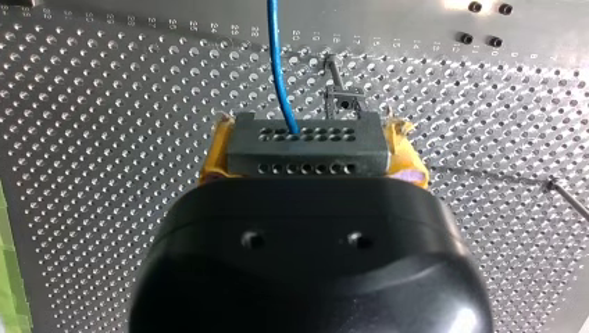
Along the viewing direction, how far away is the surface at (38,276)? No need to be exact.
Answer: The surface at (38,276) sits about 56 centimeters away.
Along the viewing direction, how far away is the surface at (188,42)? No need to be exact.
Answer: The surface at (188,42) sits about 41 centimeters away.
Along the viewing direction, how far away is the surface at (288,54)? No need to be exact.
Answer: The surface at (288,54) sits about 42 centimeters away.
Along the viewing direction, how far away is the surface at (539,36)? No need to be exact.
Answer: The surface at (539,36) sits about 41 centimeters away.
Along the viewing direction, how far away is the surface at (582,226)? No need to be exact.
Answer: The surface at (582,226) sits about 52 centimeters away.
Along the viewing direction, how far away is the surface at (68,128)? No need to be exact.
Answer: The surface at (68,128) sits about 46 centimeters away.
